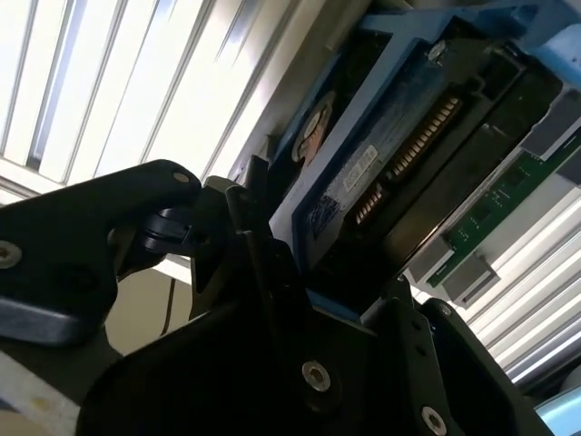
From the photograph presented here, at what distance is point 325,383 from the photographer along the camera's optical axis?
6.7 centimetres

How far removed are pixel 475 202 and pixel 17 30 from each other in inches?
11.57

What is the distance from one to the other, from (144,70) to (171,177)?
5.21 inches

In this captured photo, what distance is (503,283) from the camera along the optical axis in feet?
0.963

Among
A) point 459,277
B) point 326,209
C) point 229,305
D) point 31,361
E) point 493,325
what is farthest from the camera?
point 493,325

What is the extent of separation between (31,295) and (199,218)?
51 mm

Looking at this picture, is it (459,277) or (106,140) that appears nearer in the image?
(106,140)

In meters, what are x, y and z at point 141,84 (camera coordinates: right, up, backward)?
(-0.087, 0.077, -0.210)

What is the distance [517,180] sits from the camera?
220 millimetres

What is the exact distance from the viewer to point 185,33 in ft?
0.644

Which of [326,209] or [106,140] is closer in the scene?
[326,209]

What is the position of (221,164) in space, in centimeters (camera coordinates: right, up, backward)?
(-4.4, 3.3, -23.5)

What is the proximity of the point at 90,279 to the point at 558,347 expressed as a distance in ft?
1.353

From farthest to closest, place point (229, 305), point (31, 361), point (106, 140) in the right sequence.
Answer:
point (106, 140)
point (229, 305)
point (31, 361)

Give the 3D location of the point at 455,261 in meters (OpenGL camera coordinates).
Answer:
(0.111, -0.030, -0.240)

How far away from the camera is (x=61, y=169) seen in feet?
0.779

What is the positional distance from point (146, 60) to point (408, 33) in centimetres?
15.8

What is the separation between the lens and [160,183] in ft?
0.334

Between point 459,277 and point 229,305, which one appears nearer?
point 229,305

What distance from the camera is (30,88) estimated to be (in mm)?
211

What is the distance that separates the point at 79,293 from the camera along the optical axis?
0.213 feet

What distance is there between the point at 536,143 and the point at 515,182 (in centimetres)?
2.5

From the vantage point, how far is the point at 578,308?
0.309m
